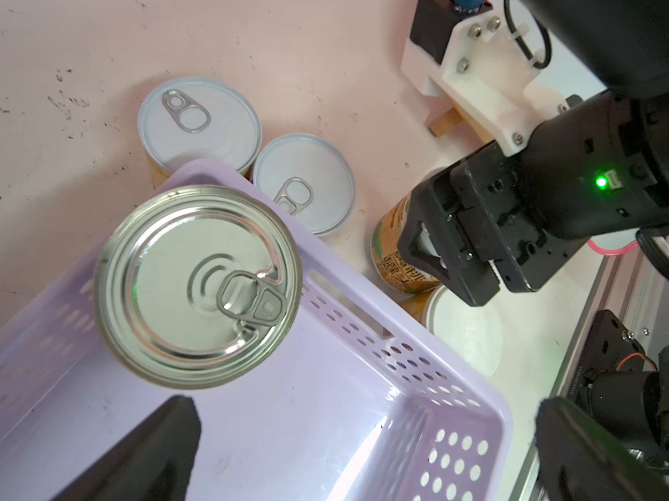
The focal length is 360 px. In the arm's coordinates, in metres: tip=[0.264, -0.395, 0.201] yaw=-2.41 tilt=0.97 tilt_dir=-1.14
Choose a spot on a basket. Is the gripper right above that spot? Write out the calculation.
Basket: at (355, 439)
Going straight down, the gripper lands at: (261, 403)
Offset right in the picture ≈ 0.071 m
Offset up in the picture ≈ -0.024 m
Picture right, in the arm's axes = (cos(yaw), sin(yaw)) = (cos(-2.41), sin(-2.41)) = (-0.744, -0.668)
Picture up, in the arm's axes = (-sin(yaw), cos(yaw)) = (0.668, -0.744)
Move = offset right × picture right + offset up × picture up = 0.071 × (-0.744, -0.668) + (-0.024) × (0.668, -0.744) = (-0.069, -0.030) m
Target = tip + move = (0.264, -0.395) + (-0.069, -0.030) = (0.195, -0.425) m
Distance to move = √((-0.069)² + (-0.030)²) = 0.075 m
Lined up (within 0.02 m)? 0.075 ≥ 0.02, so no
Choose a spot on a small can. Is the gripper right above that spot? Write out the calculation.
Small can: at (401, 275)
Going straight down, the gripper lands at: (261, 403)
Offset right in the picture ≈ 0.099 m
Offset up in the picture ≈ 0.089 m
Picture right, in the arm's axes = (cos(yaw), sin(yaw)) = (cos(-2.41), sin(-2.41)) = (-0.744, -0.668)
Picture up, in the arm's axes = (-sin(yaw), cos(yaw)) = (0.668, -0.744)
Move = offset right × picture right + offset up × picture up = 0.099 × (-0.744, -0.668) + 0.089 × (0.668, -0.744) = (-0.014, -0.132) m
Target = tip + move = (0.264, -0.395) + (-0.014, -0.132) = (0.250, -0.527) m
Distance to move = √((-0.014)² + (-0.132)²) = 0.133 m
Lined up (within 0.02 m)? 0.133 ≥ 0.02, so no
